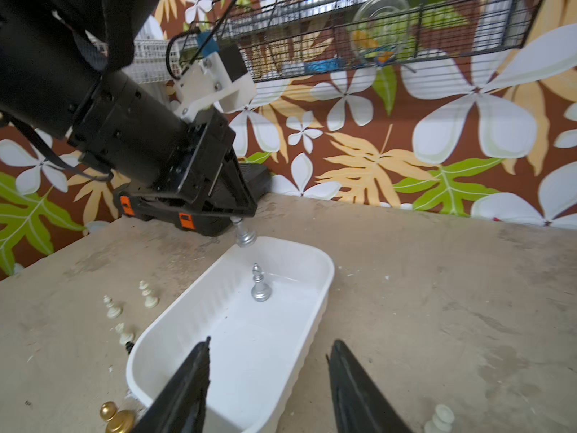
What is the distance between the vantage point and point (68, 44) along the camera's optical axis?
11.6cm

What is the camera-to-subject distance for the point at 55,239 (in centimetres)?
56.5

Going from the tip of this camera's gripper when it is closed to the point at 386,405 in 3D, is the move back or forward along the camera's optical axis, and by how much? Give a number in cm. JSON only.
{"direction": "back", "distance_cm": 2.8}

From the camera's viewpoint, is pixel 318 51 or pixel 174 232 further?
pixel 174 232

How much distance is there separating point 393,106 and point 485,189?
0.790 ft

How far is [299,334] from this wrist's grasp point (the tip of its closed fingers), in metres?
0.239

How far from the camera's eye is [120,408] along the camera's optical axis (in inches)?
9.94

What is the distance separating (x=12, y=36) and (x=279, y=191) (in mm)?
651

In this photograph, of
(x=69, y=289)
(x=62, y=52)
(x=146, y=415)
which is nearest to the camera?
(x=146, y=415)

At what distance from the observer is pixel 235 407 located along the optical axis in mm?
247

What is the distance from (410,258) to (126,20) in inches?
17.78

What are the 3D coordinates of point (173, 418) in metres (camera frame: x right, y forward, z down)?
(-0.029, 0.059, 0.047)

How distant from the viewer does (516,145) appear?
477 mm

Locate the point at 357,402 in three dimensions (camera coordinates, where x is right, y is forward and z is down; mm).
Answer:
(19, 69, 47)

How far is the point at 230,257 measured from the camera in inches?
14.53

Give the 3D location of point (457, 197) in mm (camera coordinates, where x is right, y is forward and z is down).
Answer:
(358, 554, -39)

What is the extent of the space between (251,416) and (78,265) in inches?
18.90

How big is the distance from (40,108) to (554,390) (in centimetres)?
45.7

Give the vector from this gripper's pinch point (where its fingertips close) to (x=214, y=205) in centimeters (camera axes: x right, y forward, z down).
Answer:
(-5.3, 9.6, -5.9)

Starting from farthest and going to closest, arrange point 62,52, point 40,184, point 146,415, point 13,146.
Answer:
point 40,184 > point 13,146 > point 62,52 > point 146,415

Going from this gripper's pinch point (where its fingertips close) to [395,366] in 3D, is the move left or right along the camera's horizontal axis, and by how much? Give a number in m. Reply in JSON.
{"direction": "right", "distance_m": 0.124}

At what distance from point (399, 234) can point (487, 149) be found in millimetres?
221

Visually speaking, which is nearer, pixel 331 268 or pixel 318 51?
pixel 331 268

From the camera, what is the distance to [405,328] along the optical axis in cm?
31.8

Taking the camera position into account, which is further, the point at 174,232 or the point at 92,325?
the point at 174,232

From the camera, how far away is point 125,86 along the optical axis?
13.8cm

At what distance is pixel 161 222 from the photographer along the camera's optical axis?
23.99 inches
